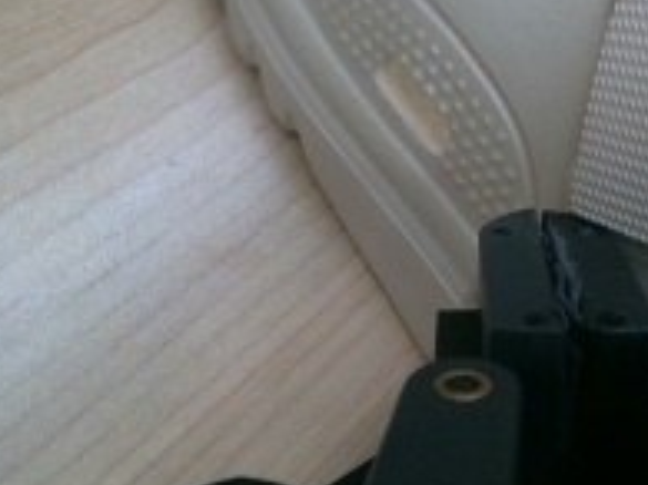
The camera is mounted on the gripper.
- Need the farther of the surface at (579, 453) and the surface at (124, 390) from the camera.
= surface at (124, 390)
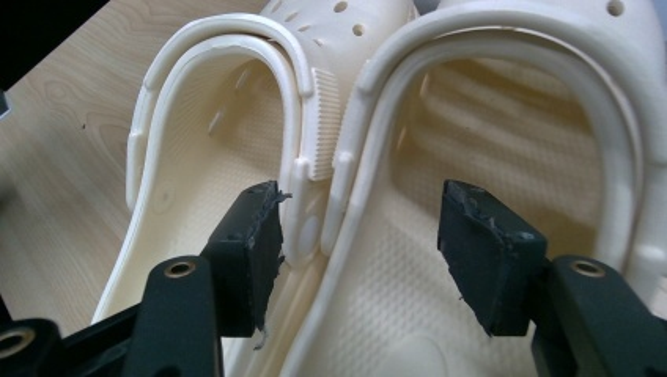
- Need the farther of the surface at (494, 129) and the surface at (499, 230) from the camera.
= surface at (494, 129)
